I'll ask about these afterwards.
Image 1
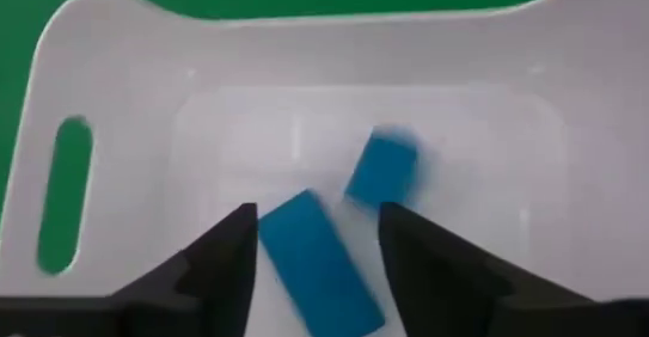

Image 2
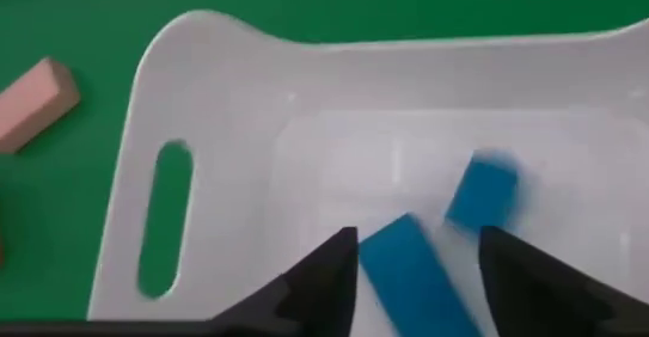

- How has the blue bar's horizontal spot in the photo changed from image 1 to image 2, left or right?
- right
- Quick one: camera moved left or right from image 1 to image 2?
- left
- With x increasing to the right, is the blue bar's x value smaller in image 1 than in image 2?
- yes
